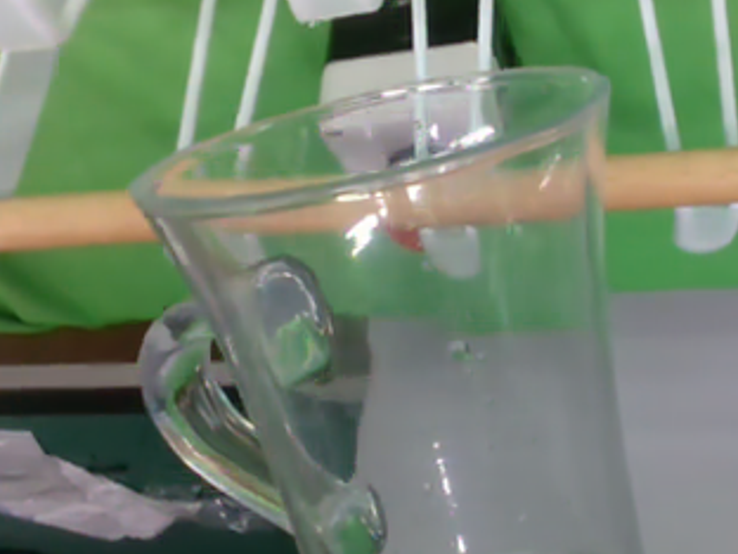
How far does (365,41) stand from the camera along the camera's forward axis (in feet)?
1.40

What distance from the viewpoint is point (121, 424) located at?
99.8 cm

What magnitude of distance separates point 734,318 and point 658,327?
53 millimetres

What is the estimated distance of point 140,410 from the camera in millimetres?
983

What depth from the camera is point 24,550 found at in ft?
4.15

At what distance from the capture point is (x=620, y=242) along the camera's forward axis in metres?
0.56

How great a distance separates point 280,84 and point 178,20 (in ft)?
0.17

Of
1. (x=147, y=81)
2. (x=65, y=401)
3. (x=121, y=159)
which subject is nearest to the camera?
(x=147, y=81)

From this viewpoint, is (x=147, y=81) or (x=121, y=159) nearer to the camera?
(x=147, y=81)

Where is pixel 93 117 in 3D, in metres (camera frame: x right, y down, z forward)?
(-0.129, -0.075, 0.531)

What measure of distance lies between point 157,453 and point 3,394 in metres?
0.14

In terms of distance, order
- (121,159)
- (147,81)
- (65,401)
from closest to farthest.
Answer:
(147,81)
(121,159)
(65,401)

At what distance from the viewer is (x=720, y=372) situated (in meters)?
0.70

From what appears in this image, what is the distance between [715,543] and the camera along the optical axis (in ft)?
2.13

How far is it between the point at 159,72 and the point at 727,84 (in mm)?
275

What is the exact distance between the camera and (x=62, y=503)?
3.774 feet

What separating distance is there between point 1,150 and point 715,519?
1.655ft

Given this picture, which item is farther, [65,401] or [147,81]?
[65,401]

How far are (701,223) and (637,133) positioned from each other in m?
0.20

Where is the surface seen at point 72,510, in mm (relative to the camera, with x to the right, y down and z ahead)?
(-306, 244, 1166)

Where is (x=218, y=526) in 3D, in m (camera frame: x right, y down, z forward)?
(-0.158, 0.266, 1.167)

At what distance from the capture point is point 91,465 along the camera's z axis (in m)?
1.07
